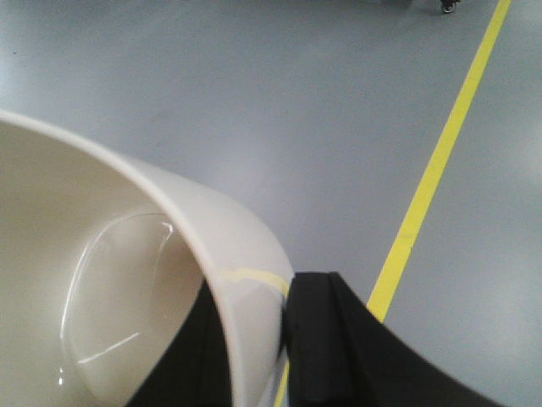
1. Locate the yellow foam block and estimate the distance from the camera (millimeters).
I can't answer that: there isn't a yellow foam block in the photo.
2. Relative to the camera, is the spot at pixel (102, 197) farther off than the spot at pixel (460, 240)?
no
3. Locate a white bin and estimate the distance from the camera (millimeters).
(102, 281), 181 millimeters
